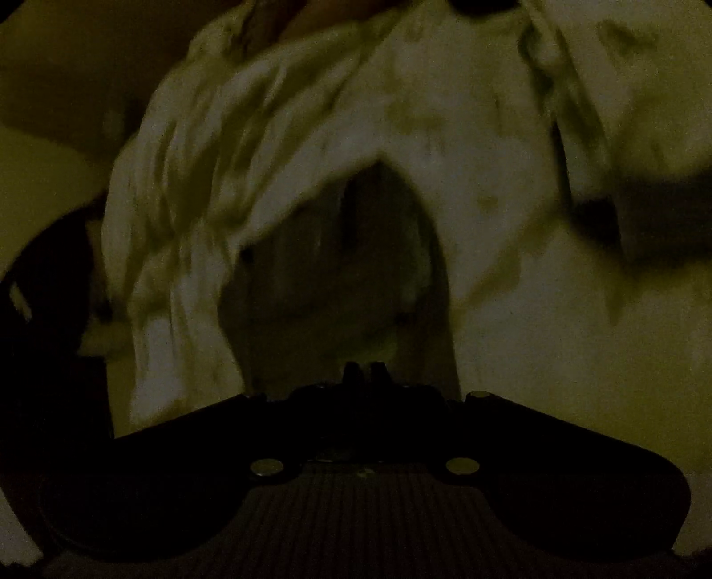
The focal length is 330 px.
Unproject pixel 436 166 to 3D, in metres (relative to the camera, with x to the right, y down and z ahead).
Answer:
(0.061, -0.109, 0.260)

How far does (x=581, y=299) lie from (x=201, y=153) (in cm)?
52.2

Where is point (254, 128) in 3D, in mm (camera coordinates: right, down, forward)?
(-157, -240, 414)

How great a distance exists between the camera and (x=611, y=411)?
16.1 centimetres

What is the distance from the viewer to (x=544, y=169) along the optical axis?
0.737 ft

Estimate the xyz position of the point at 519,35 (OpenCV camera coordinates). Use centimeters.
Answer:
(16.9, -28.4, 24.8)

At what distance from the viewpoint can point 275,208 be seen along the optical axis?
38.8cm

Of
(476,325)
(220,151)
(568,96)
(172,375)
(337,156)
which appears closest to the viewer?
(568,96)

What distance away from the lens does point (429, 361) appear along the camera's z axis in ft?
0.798

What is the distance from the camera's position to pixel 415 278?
258mm

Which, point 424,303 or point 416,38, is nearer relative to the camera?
point 424,303

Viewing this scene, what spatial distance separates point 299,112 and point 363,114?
115mm

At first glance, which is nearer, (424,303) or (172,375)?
(424,303)

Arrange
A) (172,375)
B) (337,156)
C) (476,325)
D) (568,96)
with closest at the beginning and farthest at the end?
(568,96) → (476,325) → (337,156) → (172,375)

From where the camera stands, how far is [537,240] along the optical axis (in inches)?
8.72

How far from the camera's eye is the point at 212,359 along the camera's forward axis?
463mm

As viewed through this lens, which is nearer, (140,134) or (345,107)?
(345,107)

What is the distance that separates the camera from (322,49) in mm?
379

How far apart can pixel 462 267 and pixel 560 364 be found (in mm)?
102

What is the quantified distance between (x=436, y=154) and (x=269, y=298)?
0.801 ft

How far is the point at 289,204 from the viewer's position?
366 mm

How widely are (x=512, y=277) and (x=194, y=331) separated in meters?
0.474

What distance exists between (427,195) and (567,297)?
13.5 cm
